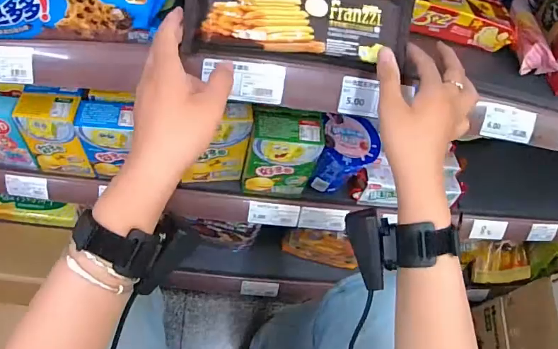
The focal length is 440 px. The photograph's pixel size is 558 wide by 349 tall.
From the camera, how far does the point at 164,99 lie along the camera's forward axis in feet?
0.96

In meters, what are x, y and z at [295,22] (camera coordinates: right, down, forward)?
(0.016, -0.133, 0.366)

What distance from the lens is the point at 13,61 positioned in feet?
1.20

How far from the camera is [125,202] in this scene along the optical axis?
0.930 feet

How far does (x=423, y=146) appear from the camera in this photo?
336mm

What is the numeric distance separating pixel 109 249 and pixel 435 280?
24.8cm

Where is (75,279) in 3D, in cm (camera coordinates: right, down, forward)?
(-13.8, 7.3, 27.0)

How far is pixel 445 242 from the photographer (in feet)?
1.09

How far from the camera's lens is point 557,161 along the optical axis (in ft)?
2.51

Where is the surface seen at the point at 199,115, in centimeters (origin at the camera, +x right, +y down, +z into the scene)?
(-5.6, -4.2, 30.4)

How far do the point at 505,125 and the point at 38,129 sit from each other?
1.883ft

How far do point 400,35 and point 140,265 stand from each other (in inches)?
12.23

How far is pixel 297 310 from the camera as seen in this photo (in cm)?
83.8

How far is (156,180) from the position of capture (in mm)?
291

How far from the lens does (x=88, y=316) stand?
26.8 cm
